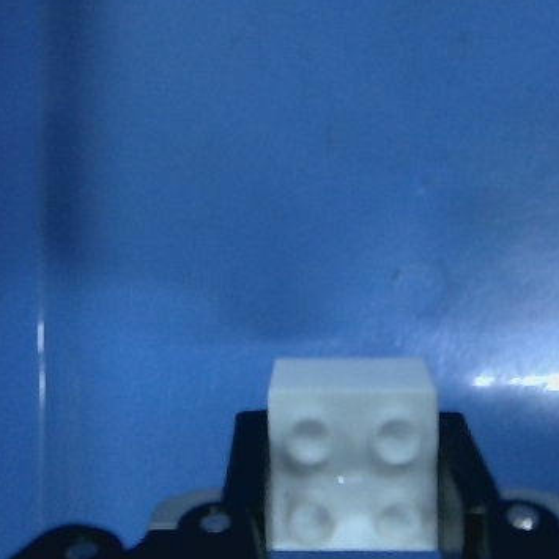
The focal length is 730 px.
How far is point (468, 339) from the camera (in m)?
0.217
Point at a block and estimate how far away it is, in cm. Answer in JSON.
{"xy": [353, 421], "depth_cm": 14.2}
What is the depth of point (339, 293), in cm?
21.7
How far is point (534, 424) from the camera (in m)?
0.219
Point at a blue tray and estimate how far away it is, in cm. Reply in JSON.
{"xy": [430, 82], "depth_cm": 21.2}
